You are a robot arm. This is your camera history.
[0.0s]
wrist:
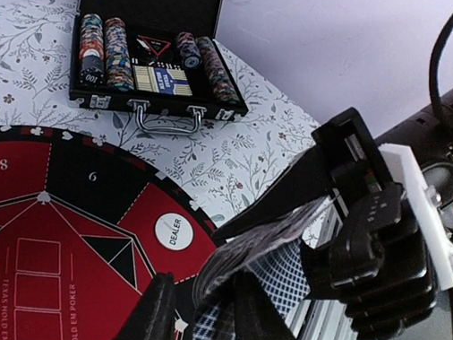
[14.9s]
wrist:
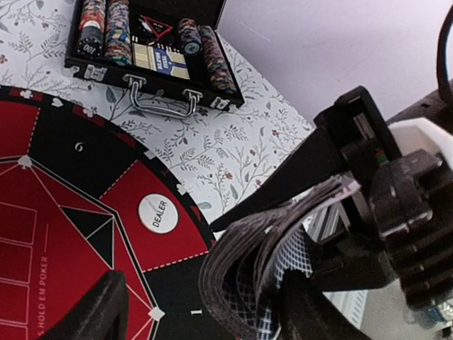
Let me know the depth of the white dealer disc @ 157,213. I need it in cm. roughly 33.2cm
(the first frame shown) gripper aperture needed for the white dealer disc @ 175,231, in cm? roughly 4.8cm
